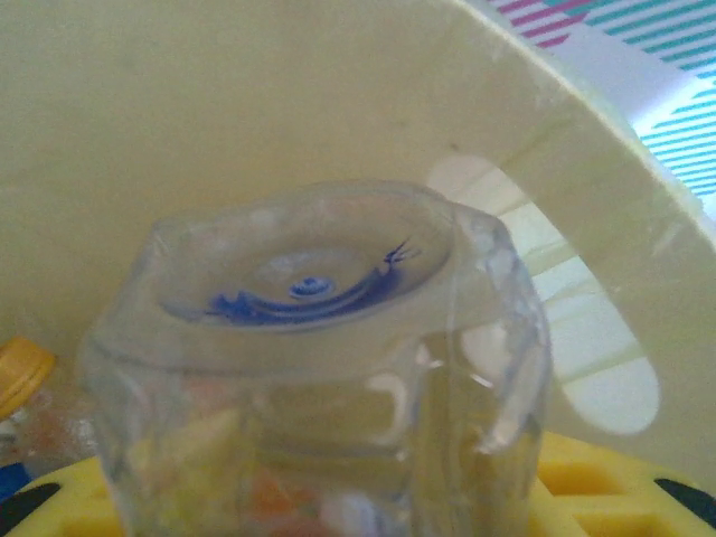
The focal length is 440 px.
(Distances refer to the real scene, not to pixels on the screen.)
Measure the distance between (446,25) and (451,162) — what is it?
3.5cm

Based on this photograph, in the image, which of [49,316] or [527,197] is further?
[49,316]

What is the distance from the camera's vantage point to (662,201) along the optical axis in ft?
0.31

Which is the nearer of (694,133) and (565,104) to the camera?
(565,104)

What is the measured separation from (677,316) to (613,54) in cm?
18.9

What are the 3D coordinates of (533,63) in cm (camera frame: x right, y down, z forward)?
(3.9, -4.4, 9.4)

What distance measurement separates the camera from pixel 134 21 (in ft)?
0.32

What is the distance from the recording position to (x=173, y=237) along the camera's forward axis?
14.9cm

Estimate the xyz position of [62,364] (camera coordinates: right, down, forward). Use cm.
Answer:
(-11.9, 3.9, 17.8)

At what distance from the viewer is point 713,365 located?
3.87 inches

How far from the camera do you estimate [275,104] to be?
11.7 cm

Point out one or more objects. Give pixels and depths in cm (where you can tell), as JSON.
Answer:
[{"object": "yellow cap", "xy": [19, 375], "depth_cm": 17.1}, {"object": "clear bottle", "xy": [319, 368]}]

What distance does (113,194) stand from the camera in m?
0.13

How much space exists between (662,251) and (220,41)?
0.11m

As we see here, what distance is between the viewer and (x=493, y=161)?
11.2cm

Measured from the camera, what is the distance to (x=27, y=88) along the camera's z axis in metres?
0.10

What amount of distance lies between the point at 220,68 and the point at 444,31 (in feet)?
0.18
